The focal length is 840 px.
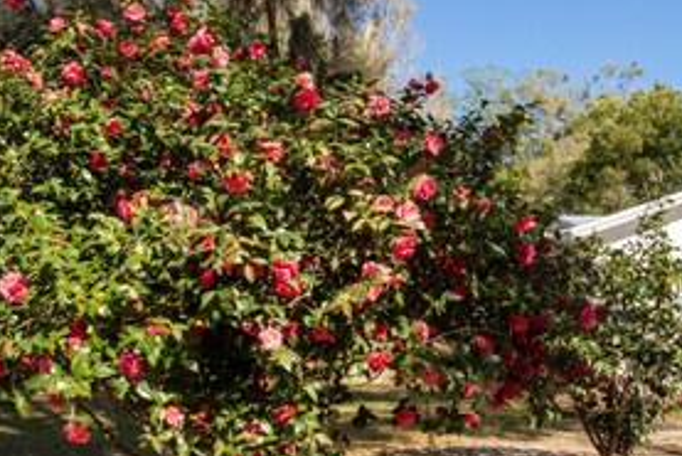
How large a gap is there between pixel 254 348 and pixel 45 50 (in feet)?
7.03

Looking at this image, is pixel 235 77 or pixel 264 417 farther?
pixel 235 77

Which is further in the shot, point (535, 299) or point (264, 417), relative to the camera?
point (535, 299)

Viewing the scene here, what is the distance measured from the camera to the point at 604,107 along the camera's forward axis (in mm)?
36872

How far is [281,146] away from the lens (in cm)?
372

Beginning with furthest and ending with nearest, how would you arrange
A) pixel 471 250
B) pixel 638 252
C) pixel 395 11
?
pixel 395 11 > pixel 638 252 > pixel 471 250

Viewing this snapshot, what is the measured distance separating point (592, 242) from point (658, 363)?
3.63 feet

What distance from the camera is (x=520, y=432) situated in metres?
11.4

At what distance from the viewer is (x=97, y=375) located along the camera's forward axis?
3049 mm

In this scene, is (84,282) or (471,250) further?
(471,250)

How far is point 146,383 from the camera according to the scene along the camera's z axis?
3.34 metres

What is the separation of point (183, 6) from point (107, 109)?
1.03 meters

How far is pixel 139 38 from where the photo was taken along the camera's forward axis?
4.75m

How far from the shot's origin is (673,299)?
6582mm

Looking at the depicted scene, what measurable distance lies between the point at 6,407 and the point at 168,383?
666mm

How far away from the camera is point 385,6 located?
15.3m

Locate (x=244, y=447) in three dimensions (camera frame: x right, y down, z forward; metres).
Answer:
(-0.39, 0.90, 3.43)

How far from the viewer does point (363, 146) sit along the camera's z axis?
153 inches

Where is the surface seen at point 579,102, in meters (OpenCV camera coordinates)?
(12.30, -6.38, 42.70)

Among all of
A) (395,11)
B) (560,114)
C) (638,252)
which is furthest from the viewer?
(560,114)

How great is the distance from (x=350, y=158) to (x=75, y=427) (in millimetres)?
1595

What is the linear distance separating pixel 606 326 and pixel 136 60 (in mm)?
3968

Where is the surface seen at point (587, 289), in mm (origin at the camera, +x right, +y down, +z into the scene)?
(1973, 491, 6522)
